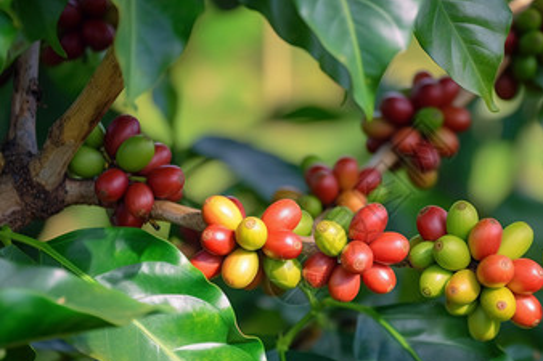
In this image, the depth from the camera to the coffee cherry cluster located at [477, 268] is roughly 0.429 m.
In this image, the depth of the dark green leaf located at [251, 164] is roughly 0.679 m.
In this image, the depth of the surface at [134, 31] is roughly 0.387 m.
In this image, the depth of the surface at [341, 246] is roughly 0.431 m.
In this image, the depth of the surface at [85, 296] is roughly 0.358 m.
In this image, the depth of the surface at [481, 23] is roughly 0.451 m.
